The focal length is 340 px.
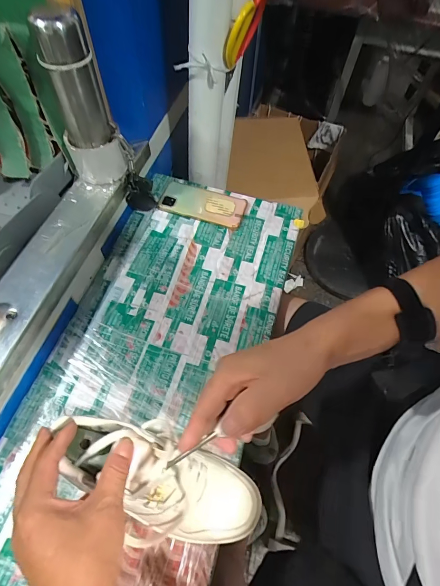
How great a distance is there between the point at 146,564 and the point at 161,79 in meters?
0.744

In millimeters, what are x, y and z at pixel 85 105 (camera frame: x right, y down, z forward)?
(-198, -276, 499)

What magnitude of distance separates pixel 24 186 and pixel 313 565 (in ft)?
2.432

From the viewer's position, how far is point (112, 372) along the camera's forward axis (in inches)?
20.05

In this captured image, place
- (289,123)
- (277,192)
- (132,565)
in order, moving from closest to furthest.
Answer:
1. (132,565)
2. (289,123)
3. (277,192)

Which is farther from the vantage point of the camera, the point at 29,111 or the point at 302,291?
the point at 302,291

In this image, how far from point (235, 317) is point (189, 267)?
12.6 cm

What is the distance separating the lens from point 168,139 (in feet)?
2.487

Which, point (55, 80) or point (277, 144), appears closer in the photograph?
point (55, 80)

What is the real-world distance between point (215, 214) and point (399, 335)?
428mm

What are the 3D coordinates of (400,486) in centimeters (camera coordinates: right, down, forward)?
(18.8, 20.1, 35.2)

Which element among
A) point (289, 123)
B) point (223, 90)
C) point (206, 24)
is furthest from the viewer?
point (289, 123)

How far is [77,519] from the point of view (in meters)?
0.282

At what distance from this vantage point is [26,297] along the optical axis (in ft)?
1.572

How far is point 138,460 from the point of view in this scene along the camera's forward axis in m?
0.354

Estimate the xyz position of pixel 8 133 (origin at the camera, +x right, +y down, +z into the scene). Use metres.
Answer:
(-0.345, -0.260, 0.553)

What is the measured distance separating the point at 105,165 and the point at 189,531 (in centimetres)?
53.6

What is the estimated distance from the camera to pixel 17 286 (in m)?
0.485

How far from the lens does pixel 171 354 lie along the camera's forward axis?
52.7 centimetres

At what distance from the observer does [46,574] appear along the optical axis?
253 millimetres

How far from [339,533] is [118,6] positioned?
0.801m

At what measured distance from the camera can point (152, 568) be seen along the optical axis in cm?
39.9

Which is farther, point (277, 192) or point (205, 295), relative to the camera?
point (277, 192)
